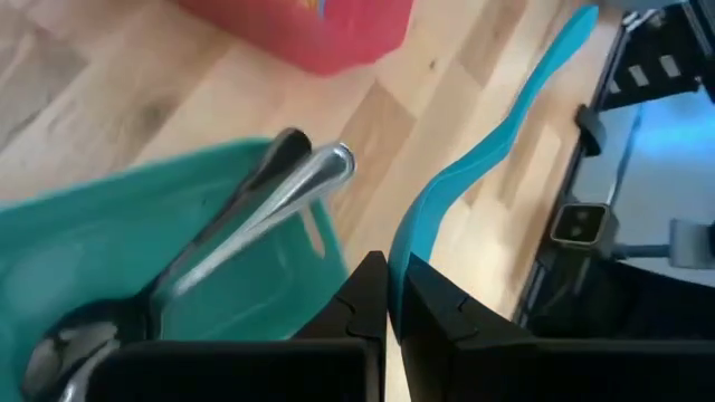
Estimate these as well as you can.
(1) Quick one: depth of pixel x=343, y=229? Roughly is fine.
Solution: around 254 millimetres
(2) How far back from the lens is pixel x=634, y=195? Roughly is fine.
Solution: around 2193 millimetres
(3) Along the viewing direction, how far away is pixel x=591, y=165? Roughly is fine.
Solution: around 417 millimetres
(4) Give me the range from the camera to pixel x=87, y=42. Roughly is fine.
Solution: around 184 millimetres
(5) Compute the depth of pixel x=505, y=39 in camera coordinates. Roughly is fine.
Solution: around 348 millimetres
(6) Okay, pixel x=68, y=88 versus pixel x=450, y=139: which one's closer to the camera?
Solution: pixel x=68, y=88
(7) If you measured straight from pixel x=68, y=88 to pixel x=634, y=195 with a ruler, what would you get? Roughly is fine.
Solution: around 2718 millimetres
